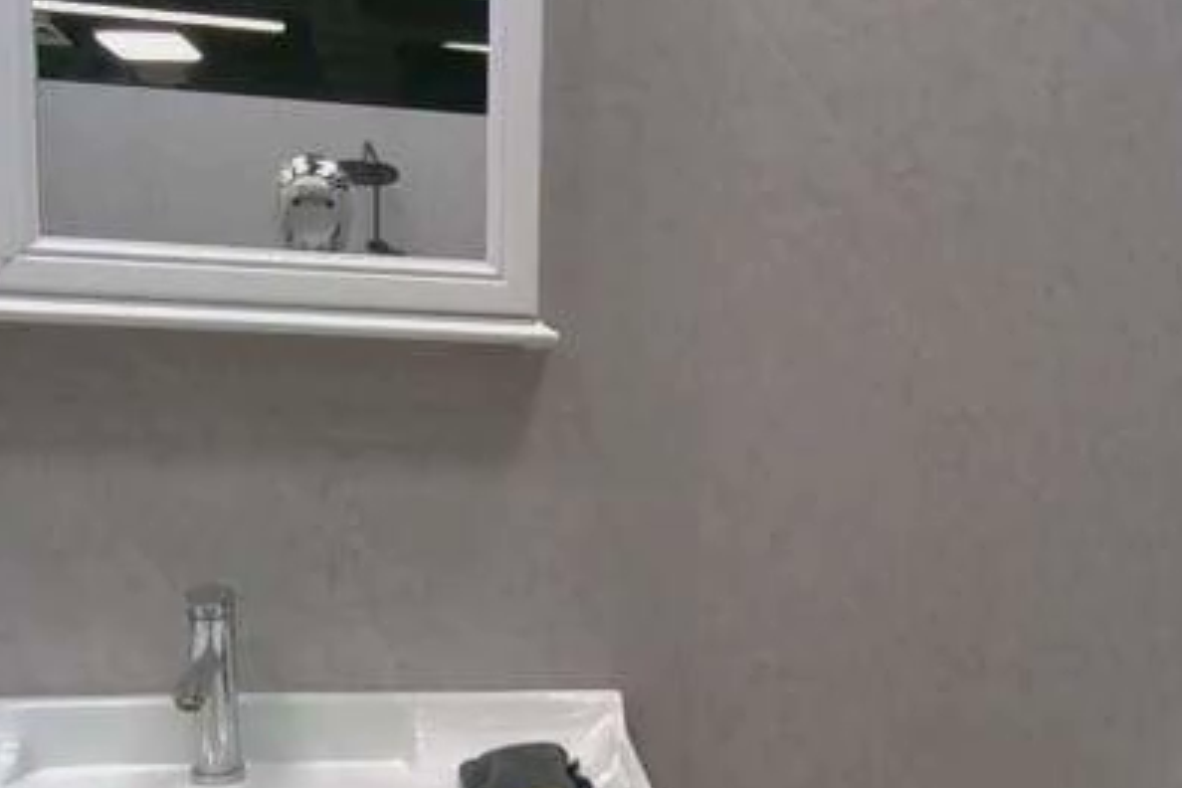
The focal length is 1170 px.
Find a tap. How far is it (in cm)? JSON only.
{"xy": [204, 690], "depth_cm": 106.0}
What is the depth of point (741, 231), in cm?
118.3
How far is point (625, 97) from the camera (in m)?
1.143
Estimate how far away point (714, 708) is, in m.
1.244
